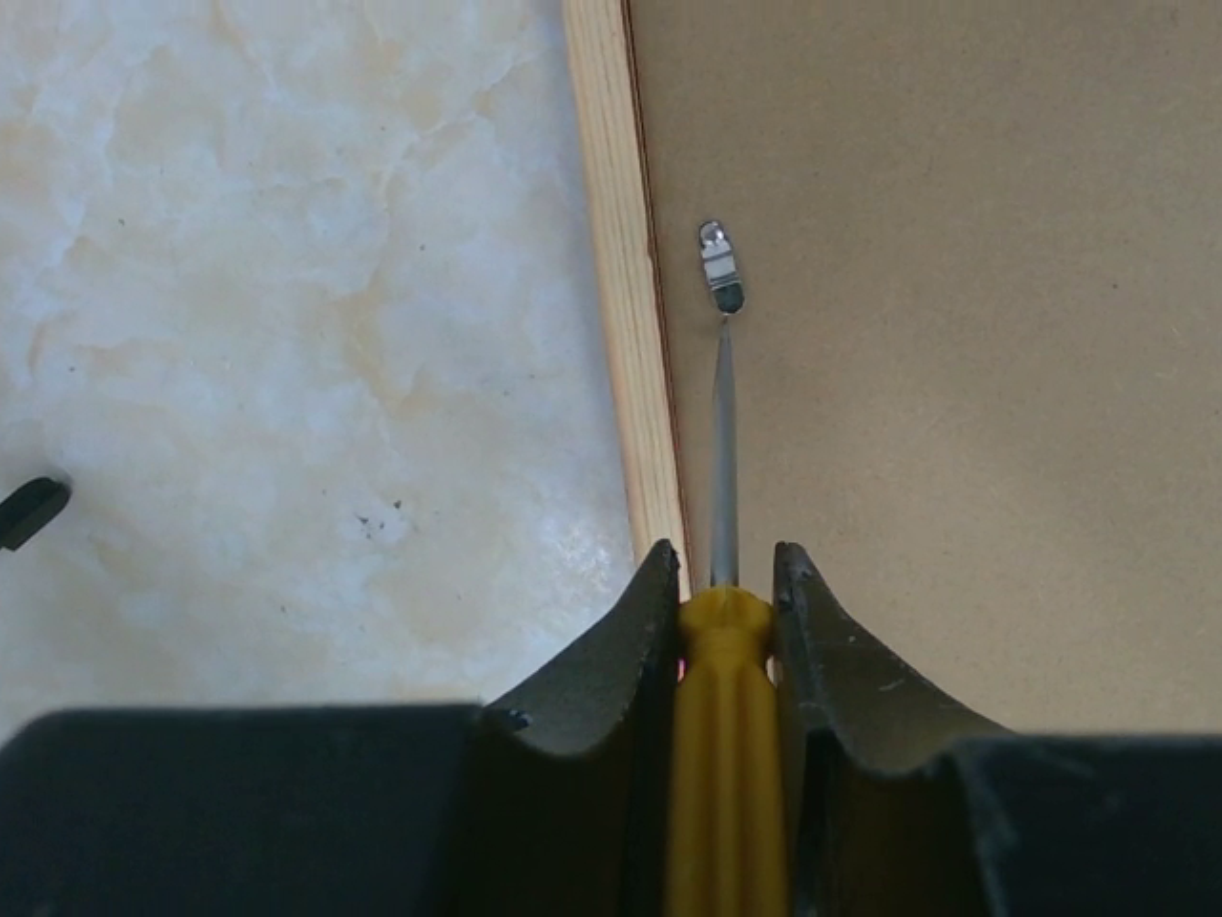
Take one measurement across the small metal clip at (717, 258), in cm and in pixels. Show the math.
Physical size ≈ 2.3 cm
Edges: (709, 223), (731, 313)
Size in pixels = √((731 − 709)² + (313 − 223)²) = 93 px
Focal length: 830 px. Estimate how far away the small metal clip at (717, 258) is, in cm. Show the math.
Depth = focal length × physical size ÷ size in pixels = 830 × 2.3 ÷ 93 = 20.5 cm
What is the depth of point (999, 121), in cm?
19.8
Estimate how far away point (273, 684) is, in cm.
25.8
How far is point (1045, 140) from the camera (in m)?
0.20
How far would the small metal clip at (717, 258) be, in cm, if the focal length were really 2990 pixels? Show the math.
Depth = focal length × physical size ÷ size in pixels = 2990 × 2.3 ÷ 93 = 73.9 cm
